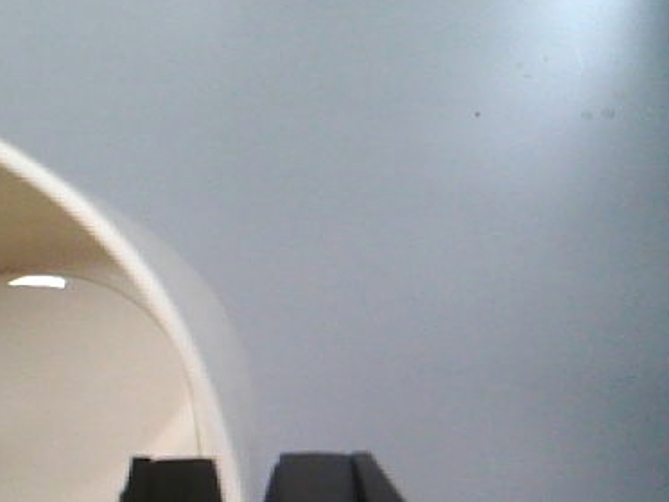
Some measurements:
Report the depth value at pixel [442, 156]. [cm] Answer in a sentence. The distance between the lens and pixel [442, 156] is 109 cm.
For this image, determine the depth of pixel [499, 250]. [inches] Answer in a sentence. Pixel [499, 250] lies at roughly 43 in from the camera.
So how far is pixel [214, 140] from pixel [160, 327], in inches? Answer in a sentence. Pixel [214, 140] and pixel [160, 327] are 40 in apart.
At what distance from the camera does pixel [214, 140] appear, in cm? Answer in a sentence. Relative to the camera, pixel [214, 140] sits at a depth of 118 cm.
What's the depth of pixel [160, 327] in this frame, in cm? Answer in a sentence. The z-distance from the camera to pixel [160, 327] is 17 cm.
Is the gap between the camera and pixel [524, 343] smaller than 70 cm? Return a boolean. false
